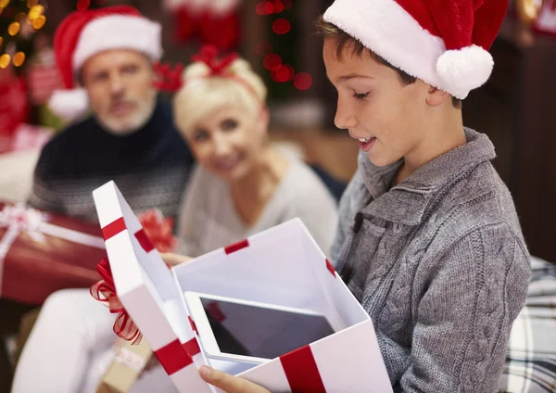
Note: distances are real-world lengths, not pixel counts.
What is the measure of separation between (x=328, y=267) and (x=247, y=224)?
849mm

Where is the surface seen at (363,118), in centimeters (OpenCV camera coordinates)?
(12, -11, 84)

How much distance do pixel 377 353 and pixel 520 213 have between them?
136 centimetres

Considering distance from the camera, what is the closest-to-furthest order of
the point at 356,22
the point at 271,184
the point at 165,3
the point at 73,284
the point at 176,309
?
the point at 356,22 → the point at 176,309 → the point at 73,284 → the point at 271,184 → the point at 165,3

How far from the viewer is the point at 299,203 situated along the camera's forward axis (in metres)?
1.57

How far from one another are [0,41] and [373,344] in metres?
1.16

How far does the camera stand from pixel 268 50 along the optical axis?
3.54 meters

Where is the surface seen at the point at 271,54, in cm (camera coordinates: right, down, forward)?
(-4, -87, 355)

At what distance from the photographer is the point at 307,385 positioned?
2.54 ft

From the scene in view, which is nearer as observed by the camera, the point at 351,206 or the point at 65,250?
the point at 351,206

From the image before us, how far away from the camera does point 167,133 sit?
194 centimetres

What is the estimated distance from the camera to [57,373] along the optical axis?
1.17m

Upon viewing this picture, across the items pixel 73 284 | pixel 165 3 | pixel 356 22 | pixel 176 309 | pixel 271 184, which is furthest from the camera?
pixel 165 3

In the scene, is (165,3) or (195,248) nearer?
(195,248)

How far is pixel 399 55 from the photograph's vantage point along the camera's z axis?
78cm

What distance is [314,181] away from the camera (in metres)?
1.62

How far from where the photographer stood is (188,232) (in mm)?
1781

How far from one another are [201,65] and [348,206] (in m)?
0.71

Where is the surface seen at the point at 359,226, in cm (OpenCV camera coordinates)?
(14, 5, 99)

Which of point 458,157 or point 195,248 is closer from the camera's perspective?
point 458,157

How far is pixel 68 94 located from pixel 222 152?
57cm

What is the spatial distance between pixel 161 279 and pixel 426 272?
1.45ft

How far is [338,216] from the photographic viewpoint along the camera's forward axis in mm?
1160
